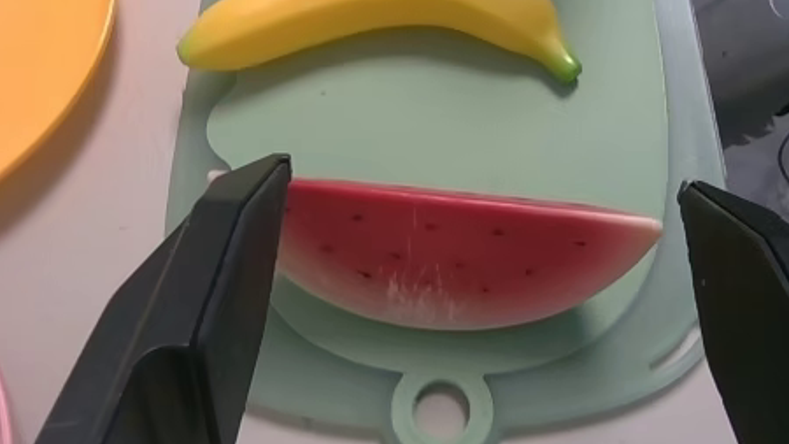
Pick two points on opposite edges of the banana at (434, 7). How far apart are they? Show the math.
Physical size ≈ 12.8 cm
Endpoints: (219, 0), (554, 11)
Apparent size = √((554 − 219)² + (11 − 0)²) = 335 px
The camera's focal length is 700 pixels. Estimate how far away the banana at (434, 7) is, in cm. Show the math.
Distance = focal length × physical size / apparent size = 700 × 12.8 / 335 = 26.7 cm
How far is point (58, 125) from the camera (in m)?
0.27
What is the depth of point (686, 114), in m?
0.26
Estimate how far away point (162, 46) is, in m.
0.30
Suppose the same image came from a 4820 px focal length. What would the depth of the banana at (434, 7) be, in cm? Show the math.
Distance = focal length × physical size / apparent size = 4820 × 12.8 / 335 = 184.2 cm
